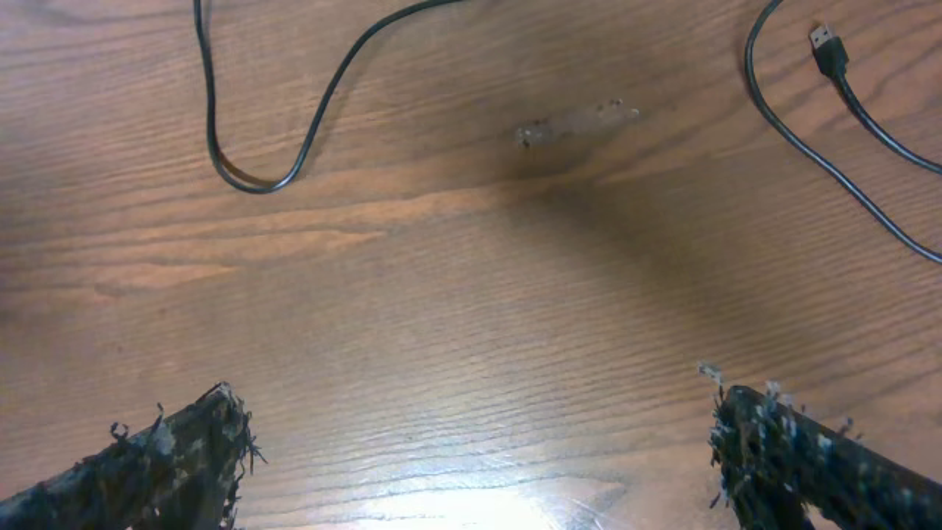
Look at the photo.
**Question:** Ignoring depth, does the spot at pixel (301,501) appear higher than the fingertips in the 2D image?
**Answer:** no

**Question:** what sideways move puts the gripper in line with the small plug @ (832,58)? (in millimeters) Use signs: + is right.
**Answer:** 229

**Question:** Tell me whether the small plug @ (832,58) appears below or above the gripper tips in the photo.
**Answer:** above

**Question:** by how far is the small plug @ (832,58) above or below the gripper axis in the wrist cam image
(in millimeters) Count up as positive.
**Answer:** 65

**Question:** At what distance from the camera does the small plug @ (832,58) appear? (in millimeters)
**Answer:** 299

